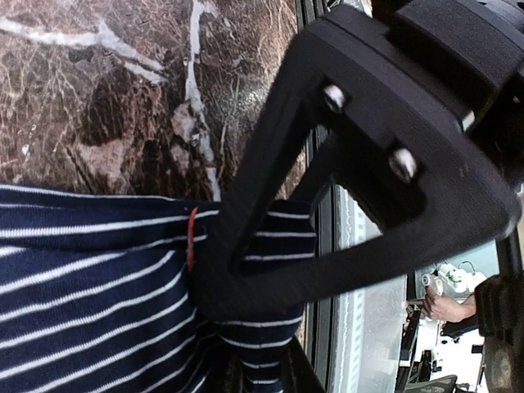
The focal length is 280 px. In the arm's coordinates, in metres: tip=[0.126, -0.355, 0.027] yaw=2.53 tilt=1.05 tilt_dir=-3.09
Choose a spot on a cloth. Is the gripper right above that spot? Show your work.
Cloth: pixel (101, 317)
Going straight down, the gripper lands at: (225, 336)
Error right in the picture ≈ -0.053 m
Error up in the picture ≈ 0.019 m
Picture right, in the arm's axes = (cos(yaw), sin(yaw)) = (cos(2.53), sin(2.53)) = (-0.819, 0.574)
Picture up, in the arm's axes = (-sin(yaw), cos(yaw)) = (-0.574, -0.819)
Move = error right × picture right + error up × picture up = -0.053 × (-0.819, 0.574) + 0.019 × (-0.574, -0.819) = (0.033, -0.046) m
Goal = tip + move = (0.126, -0.355) + (0.033, -0.046) = (0.159, -0.401) m
Distance to move = √(0.033² + (-0.046)²) = 0.057 m
Lined up (within 0.02 m)? 0.057 ≥ 0.02, so no
